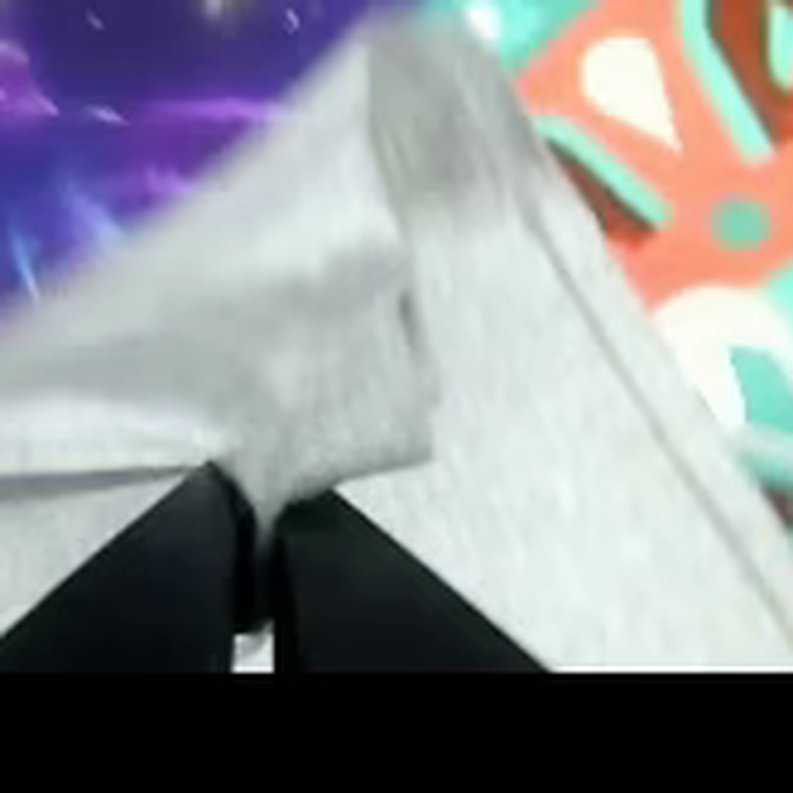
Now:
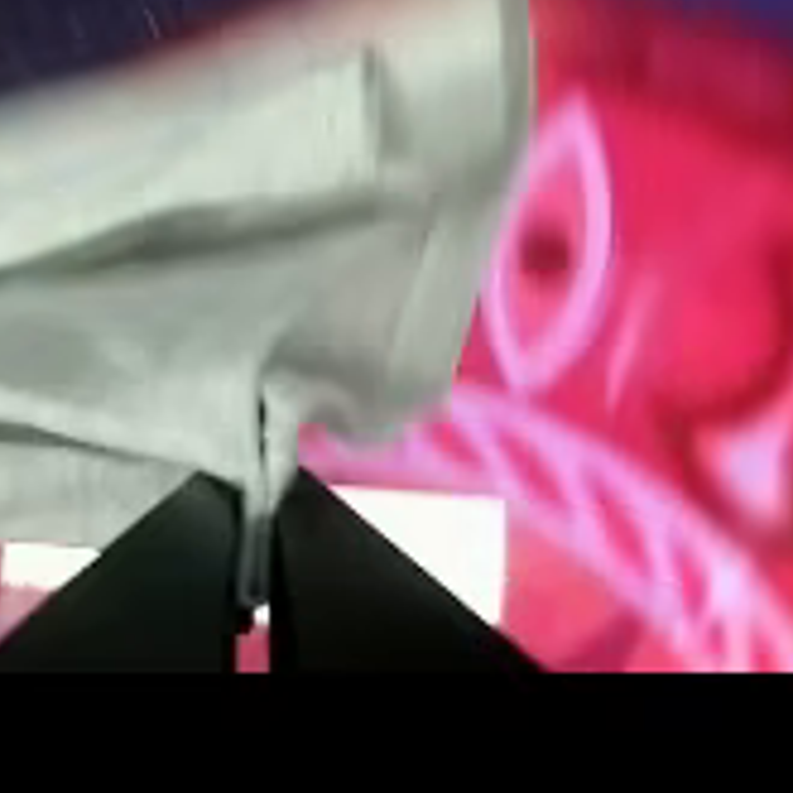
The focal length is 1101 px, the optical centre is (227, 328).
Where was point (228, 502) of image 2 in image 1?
on the gripper
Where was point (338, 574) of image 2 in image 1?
on the gripper
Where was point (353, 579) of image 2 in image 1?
on the gripper
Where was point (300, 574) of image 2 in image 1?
on the gripper
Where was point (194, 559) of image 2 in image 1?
on the gripper
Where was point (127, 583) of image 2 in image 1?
on the gripper
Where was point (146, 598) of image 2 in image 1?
on the gripper
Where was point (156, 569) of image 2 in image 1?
on the gripper
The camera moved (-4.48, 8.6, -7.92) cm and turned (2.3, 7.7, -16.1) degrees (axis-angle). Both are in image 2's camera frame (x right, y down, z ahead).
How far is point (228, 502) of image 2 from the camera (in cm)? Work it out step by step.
Same point in image 1: it moves with the camera, so can't triangulate
Depth by eye ≈ 14.1 cm
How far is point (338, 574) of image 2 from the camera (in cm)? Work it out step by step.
Same point in image 1: it moves with the camera, so can't triangulate
Depth by eye ≈ 11.9 cm
